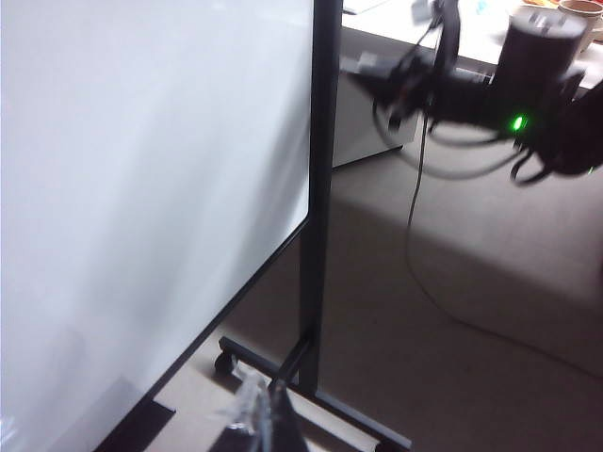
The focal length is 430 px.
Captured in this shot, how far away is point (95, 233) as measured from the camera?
0.291 metres

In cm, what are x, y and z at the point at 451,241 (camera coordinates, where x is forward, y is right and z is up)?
(154.8, 51.4, -5.2)

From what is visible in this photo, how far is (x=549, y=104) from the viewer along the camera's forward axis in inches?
15.78

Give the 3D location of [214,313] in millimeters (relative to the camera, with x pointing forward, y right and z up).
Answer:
(481, -107, -97)

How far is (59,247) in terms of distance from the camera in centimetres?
27.1

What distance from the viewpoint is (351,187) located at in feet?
5.810

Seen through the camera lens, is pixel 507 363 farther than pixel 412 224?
No

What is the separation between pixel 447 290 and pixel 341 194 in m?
0.581

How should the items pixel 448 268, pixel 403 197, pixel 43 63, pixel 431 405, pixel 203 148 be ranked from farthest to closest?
pixel 403 197 > pixel 448 268 > pixel 431 405 > pixel 203 148 > pixel 43 63

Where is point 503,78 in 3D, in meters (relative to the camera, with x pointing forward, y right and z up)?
(0.410, 0.185, 0.142)

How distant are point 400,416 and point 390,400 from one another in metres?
0.046

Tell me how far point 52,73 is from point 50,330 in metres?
0.167

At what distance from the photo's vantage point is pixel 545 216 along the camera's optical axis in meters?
1.650

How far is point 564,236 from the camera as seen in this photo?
157.1cm

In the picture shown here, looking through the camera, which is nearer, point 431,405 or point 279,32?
point 279,32

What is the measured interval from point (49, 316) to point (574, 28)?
18.60 inches

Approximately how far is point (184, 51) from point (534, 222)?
1624 mm

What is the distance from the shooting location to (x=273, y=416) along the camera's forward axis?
85 mm

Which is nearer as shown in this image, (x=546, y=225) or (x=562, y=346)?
(x=562, y=346)

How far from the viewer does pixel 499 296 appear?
4.506ft

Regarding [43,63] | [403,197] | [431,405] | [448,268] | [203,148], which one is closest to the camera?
[43,63]

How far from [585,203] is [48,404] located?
191.2cm

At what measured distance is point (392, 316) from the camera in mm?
1315
